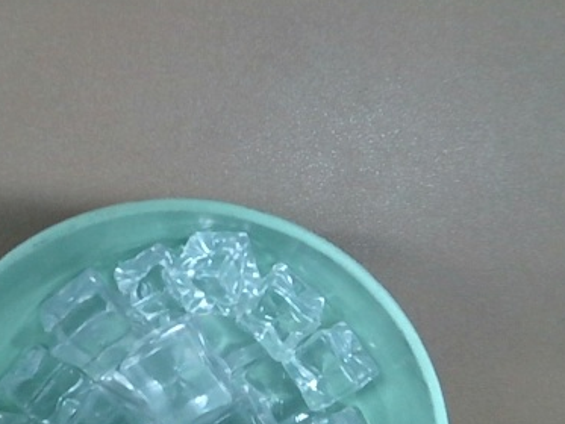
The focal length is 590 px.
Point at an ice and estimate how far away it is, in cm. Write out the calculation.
Location: (329, 365)
Endpoints: (297, 385), (360, 346)
Size in pixels = sqrt((360 - 297)^2 + (385 - 346)^2) = 74 px
True size ≈ 2.1 cm
Distance = focal length * true size / size in pixels = 590 * 2.1 / 74 = 16.7 cm
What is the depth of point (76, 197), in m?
0.189
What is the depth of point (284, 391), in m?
0.169
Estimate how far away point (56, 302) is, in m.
0.166
